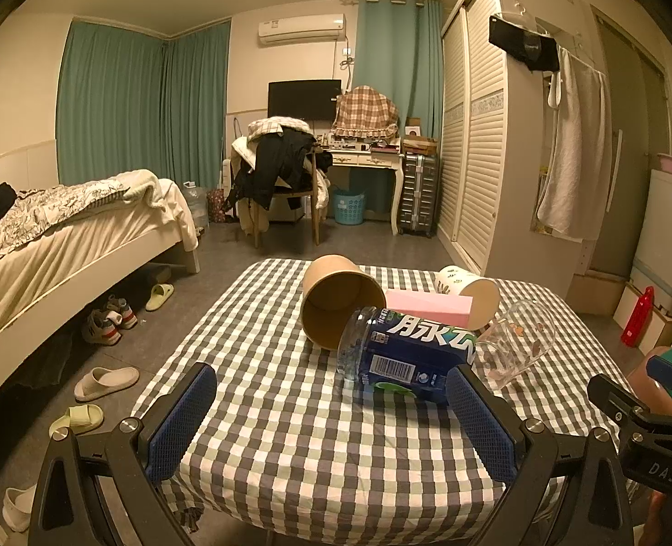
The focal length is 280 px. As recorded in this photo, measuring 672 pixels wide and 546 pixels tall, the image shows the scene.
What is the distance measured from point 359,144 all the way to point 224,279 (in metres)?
1.606

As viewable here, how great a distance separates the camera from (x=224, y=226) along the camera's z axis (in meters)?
2.489

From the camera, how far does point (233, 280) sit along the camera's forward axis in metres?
1.529

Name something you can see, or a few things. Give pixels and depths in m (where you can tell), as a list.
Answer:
- brown paper cup [339, 305]: 0.330 m
- bed [58, 248]
- wardrobe [478, 156]: 1.491 m
- white paper cup [473, 292]

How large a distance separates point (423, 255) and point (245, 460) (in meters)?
1.975

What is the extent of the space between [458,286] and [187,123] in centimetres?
356.5

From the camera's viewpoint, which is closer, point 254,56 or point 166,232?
point 166,232

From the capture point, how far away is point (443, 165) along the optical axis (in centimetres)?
231.2

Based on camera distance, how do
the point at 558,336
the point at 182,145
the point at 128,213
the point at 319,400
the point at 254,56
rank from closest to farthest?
the point at 319,400 → the point at 558,336 → the point at 128,213 → the point at 254,56 → the point at 182,145

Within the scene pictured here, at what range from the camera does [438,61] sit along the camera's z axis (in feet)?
6.530

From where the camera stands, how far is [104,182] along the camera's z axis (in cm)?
84.1

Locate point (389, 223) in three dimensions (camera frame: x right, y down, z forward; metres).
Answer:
(0.523, -0.487, 2.676)

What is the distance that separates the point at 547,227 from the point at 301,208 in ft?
6.462

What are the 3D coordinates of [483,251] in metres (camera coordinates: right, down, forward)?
(0.809, -0.123, 1.392)

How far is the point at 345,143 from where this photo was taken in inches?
91.45

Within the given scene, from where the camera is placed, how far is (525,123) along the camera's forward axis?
3.057 feet

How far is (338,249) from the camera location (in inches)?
79.81

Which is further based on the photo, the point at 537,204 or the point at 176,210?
the point at 176,210
